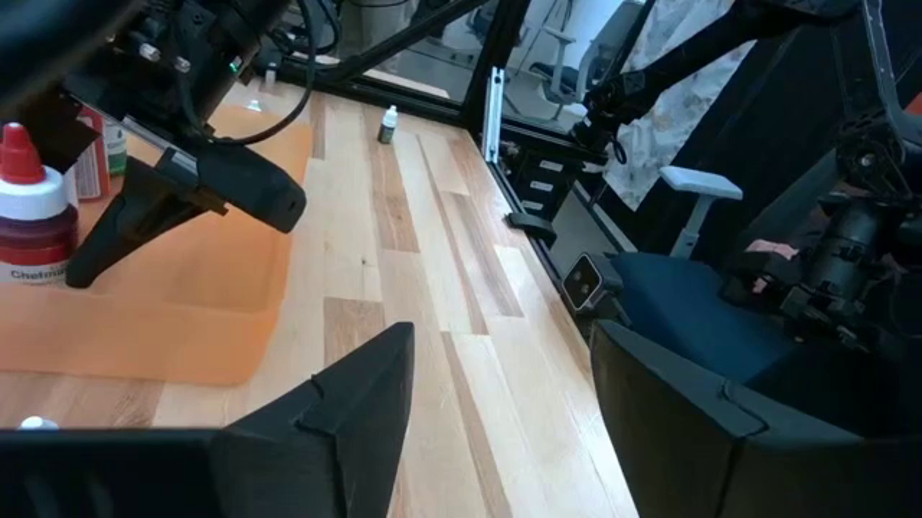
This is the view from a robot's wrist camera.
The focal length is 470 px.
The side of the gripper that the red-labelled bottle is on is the left.
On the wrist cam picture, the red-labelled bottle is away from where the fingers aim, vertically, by 0.5 cm up.
